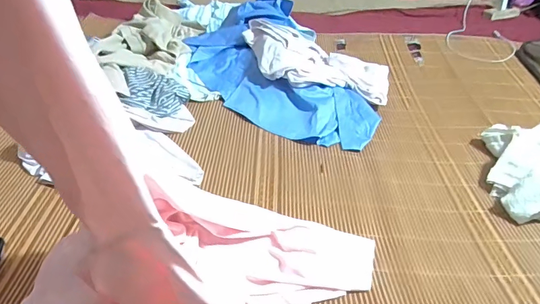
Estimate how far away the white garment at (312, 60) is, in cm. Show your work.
Edge pixels: (242, 36), (389, 84)
Physical size ~ 38.4 cm
Size in the image = sqrt((389 - 242)**2 + (84 - 36)**2) = 155 px
Focal length ~ 400 px
Distance = focal length * physical size / size in the image = 400 * 38.4 / 155 = 99.1 cm
